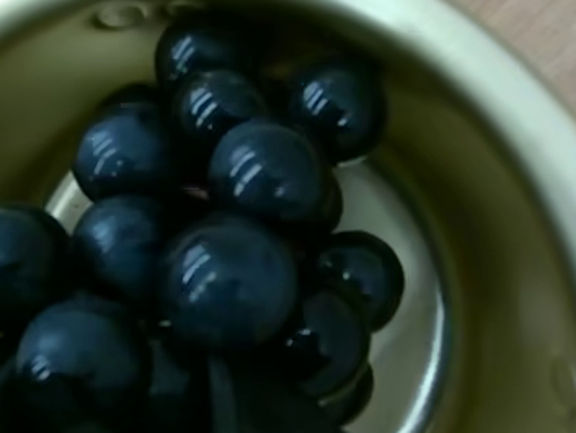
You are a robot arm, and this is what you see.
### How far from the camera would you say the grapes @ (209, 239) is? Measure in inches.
3.9

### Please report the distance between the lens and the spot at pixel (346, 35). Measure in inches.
4.3

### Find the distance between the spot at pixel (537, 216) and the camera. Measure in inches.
4.2

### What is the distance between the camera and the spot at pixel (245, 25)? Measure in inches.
4.8

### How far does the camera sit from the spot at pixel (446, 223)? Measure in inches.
6.4

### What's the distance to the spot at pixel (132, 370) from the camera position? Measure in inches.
3.7

